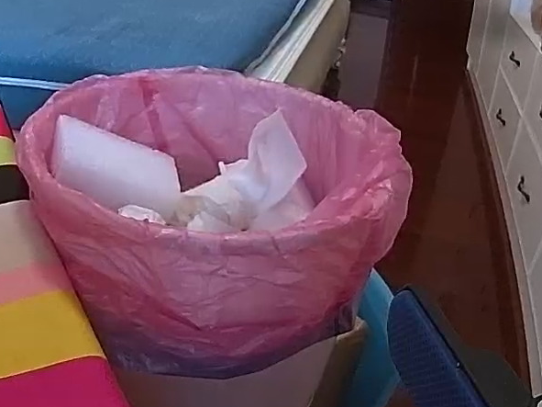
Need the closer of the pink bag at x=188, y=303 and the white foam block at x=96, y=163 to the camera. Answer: The pink bag
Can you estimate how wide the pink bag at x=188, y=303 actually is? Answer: 192 mm
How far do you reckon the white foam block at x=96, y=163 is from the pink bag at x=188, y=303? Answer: 136 mm
